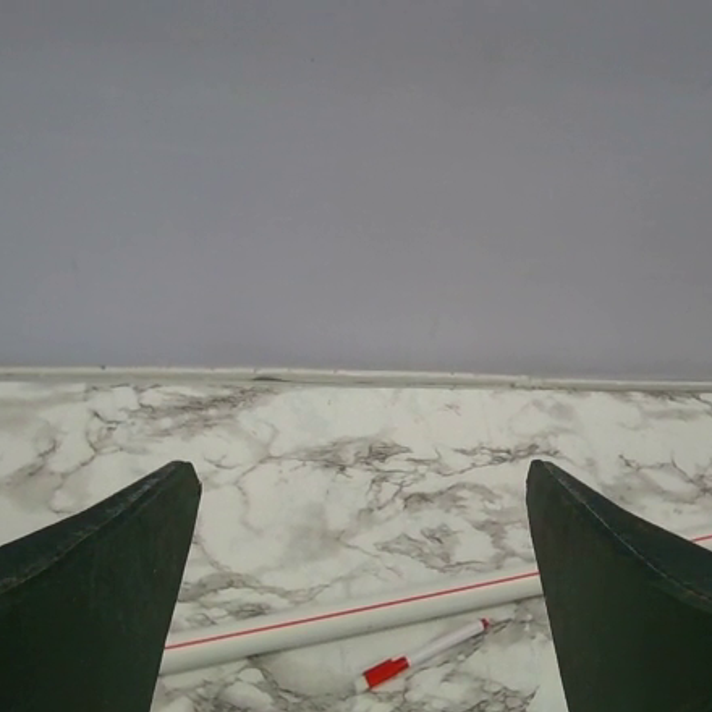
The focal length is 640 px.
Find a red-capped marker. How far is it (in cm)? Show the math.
Location: (394, 667)
Opposite edges: (357, 685), (485, 620)
Span in the image = sqrt((485 - 357)**2 + (685 - 620)**2) = 144 px
True span ~ 10.9 cm
Distance = focal length * true span / span in the image = 640 * 10.9 / 144 = 48.4 cm
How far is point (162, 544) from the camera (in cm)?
12.5
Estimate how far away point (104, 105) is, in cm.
39.7
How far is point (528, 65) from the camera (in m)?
0.392
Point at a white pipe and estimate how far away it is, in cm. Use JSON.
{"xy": [300, 627], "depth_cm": 47.2}
